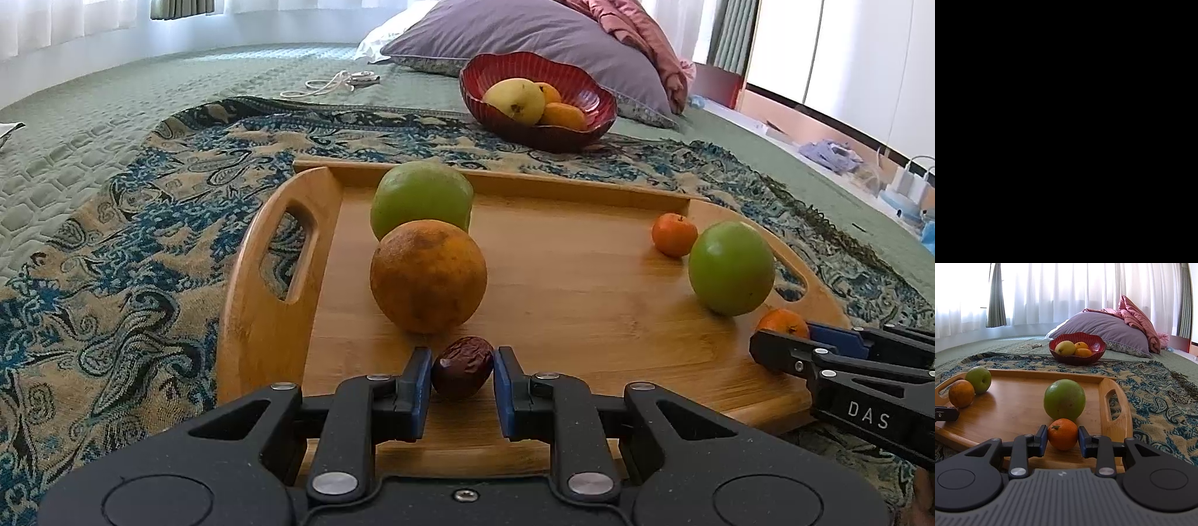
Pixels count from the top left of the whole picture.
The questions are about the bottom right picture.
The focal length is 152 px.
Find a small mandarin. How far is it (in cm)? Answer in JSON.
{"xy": [1063, 434], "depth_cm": 12.9}
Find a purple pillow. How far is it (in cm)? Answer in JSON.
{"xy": [1107, 328], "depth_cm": 84.8}
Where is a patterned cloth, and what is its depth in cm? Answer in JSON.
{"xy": [1166, 404], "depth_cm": 25.3}
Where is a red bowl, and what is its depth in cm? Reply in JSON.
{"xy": [1077, 348], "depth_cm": 55.5}
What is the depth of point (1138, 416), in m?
0.220
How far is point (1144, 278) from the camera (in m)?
1.103
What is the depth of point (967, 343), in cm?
132.9
